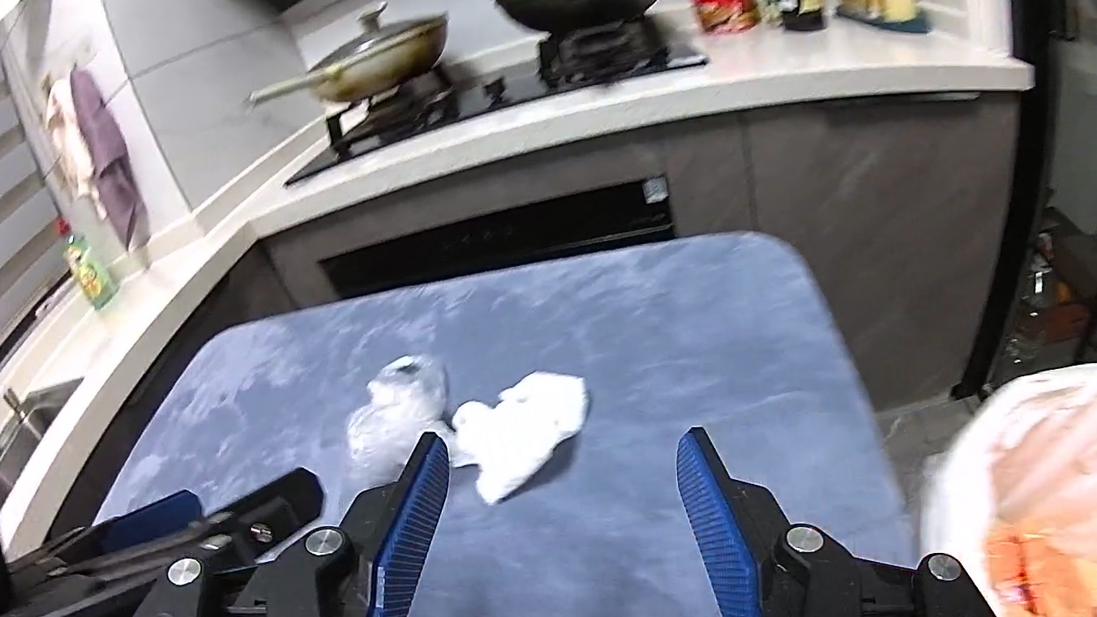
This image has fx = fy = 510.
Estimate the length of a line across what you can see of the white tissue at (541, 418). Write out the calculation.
True span ~ 8.6 cm
Edge pixels: (462, 463), (586, 394)
Span in pixels = sqrt((586 - 462)**2 + (463 - 394)**2) = 142 px
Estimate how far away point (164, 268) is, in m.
0.724
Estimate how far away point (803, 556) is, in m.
0.071
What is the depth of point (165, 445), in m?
0.395
